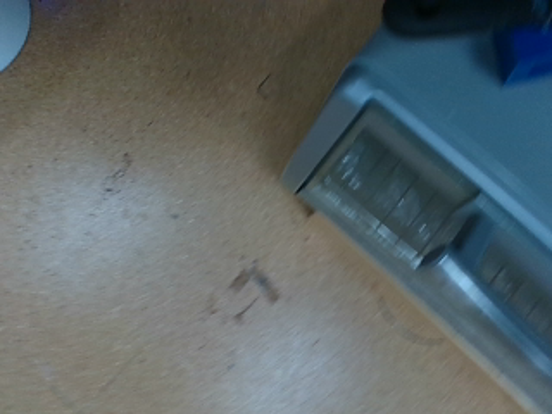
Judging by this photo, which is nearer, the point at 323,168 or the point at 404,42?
the point at 404,42

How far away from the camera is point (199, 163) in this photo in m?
0.513

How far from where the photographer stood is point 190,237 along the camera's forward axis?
19.87 inches

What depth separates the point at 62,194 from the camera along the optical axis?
49.7 centimetres

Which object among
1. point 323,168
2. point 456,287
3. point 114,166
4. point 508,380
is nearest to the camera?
point 456,287

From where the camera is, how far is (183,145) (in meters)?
0.513

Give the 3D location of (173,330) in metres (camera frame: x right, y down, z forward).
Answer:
(-0.103, 0.117, 0.494)

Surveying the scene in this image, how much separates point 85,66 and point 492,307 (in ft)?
1.402

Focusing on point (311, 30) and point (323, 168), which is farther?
point (311, 30)

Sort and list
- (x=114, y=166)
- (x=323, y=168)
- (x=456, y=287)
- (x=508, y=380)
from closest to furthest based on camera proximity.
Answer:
1. (x=456, y=287)
2. (x=323, y=168)
3. (x=508, y=380)
4. (x=114, y=166)

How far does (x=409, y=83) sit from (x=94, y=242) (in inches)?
13.35

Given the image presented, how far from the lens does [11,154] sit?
0.496 meters

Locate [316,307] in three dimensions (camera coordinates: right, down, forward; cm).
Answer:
(3.1, 10.0, 50.9)

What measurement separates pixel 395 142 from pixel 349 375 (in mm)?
289

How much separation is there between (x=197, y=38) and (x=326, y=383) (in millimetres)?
358

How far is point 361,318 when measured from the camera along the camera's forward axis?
51.3cm

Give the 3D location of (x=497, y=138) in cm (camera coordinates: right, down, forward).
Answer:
(11.4, -3.5, 28.3)

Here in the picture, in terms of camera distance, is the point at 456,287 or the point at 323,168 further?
the point at 323,168

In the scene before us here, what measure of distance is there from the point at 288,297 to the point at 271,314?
0.076 ft

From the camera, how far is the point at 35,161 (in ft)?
1.633

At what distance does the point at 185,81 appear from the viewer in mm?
519

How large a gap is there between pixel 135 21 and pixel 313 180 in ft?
0.870

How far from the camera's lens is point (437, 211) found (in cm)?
44.0
